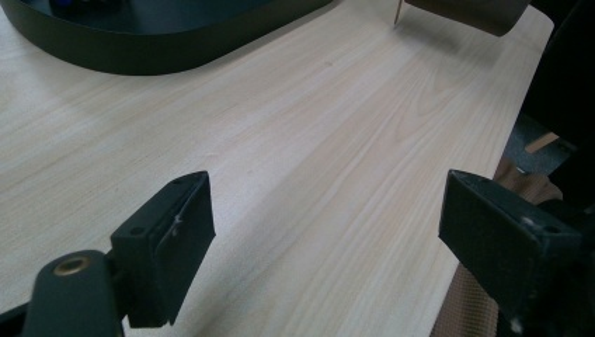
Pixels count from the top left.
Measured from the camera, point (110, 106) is 17.0 centimetres away.
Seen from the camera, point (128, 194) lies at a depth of 14.7 centimetres.
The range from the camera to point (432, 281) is 16.7 centimetres.
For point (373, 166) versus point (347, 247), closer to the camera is point (347, 247).
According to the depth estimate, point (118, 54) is 17.0 centimetres from the camera.
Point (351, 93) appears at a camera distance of 23.1 centimetres.
